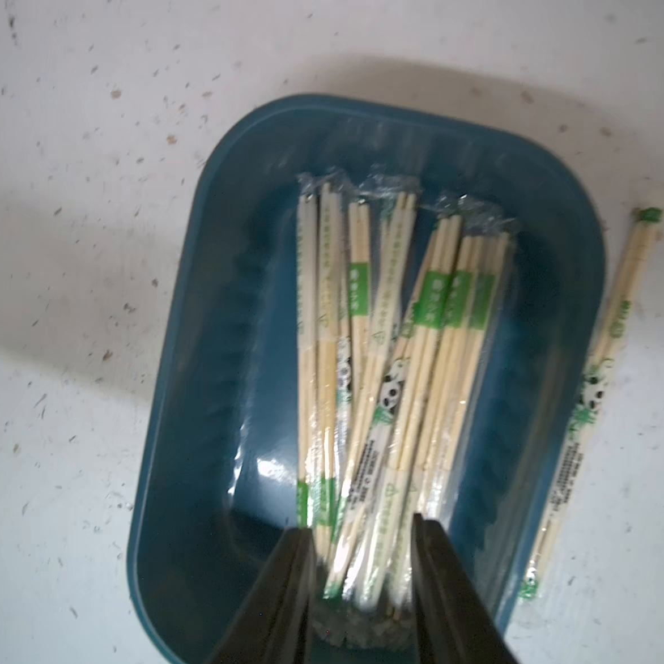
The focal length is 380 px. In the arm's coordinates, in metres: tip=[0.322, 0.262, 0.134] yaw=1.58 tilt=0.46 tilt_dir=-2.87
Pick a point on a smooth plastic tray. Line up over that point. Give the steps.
Smooth plastic tray: pixel (213, 513)
Where the gripper would land: (383, 429)
Error right in the image: about -0.100 m
Error up in the image: about -0.052 m
Image right, in the arm's axes = (cos(yaw), sin(yaw)) = (cos(1.58), sin(1.58)) = (-0.009, 1.000)
Image up, in the arm's axes = (-sin(yaw), cos(yaw)) = (-1.000, -0.009)
Move = error right * image right + error up * image up = -0.100 * (-0.009, 1.000) + (-0.052) * (-1.000, -0.009) = (0.053, -0.100) m
Target = tip + move = (0.322, 0.262) + (0.053, -0.100) = (0.375, 0.162) m
Distance to move = sqrt(0.053^2 + (-0.100)^2) = 0.113 m
Lined up before moving (within 0.02 m)? 0.113 >= 0.02, so no
